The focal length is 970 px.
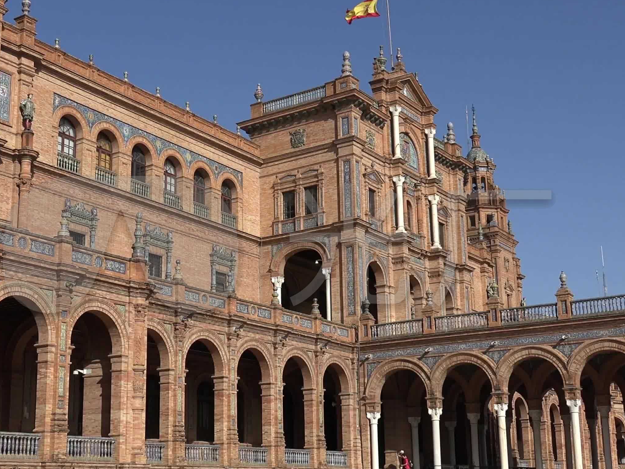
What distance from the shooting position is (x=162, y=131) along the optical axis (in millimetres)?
41342

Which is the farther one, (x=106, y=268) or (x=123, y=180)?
(x=123, y=180)

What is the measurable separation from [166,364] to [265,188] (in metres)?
16.7

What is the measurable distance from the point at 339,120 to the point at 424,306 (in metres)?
9.44

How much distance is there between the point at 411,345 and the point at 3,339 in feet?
57.4

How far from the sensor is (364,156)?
45.6 m

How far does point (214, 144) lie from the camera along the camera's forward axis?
145 feet

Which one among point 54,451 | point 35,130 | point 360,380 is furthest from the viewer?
point 360,380

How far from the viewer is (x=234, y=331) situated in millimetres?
35354

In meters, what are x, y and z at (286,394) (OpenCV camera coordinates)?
(-1.20, 7.39, 44.91)

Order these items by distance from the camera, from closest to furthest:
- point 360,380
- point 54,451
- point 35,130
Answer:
point 54,451 → point 35,130 → point 360,380

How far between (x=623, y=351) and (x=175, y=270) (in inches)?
681

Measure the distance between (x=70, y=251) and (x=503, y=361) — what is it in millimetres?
19037

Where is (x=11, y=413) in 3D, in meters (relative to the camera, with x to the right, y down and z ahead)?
(-9.80, 5.81, 31.25)

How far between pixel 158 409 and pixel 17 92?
13.3 meters

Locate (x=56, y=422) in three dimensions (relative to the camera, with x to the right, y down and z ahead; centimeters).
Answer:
(-690, 506, 2587)

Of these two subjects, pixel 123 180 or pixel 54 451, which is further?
pixel 123 180

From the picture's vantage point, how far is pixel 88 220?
3632cm

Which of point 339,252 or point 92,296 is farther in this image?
point 339,252

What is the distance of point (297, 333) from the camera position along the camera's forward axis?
1528 inches

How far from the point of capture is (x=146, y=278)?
29.5 meters

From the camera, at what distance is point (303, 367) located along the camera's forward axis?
1562 inches

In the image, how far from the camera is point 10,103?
33.5m
